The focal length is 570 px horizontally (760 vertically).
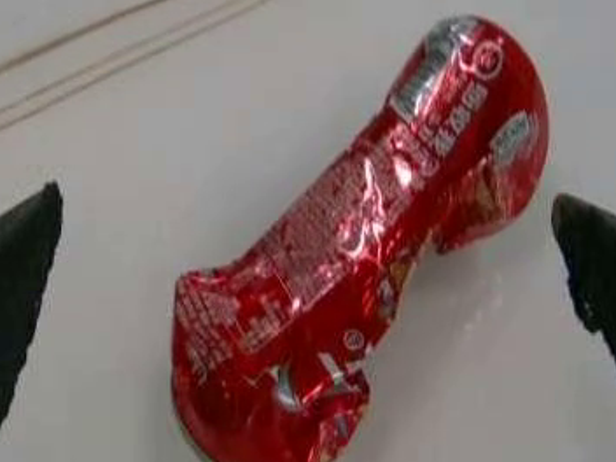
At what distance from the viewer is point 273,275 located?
0.545ft

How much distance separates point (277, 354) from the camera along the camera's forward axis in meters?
0.156

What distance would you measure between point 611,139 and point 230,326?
0.157 meters

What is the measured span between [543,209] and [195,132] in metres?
0.139

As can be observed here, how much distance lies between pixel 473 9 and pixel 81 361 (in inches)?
7.84

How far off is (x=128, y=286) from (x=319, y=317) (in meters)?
0.089

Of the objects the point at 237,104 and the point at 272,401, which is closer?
the point at 272,401

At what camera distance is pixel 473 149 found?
17.1 centimetres

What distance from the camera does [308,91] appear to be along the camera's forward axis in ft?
0.806

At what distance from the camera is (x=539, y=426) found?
18.3 centimetres

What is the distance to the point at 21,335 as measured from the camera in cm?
9.4

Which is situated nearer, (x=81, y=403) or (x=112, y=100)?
(x=81, y=403)

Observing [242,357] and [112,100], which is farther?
[112,100]

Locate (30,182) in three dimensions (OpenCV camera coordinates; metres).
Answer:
(-0.123, -0.016, 0.238)

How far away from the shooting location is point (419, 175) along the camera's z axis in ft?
0.559

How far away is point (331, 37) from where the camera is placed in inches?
10.16

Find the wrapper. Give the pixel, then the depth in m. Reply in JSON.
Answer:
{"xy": [364, 254], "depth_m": 0.166}

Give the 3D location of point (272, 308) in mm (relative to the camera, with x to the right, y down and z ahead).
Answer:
(-11, 16, 161)
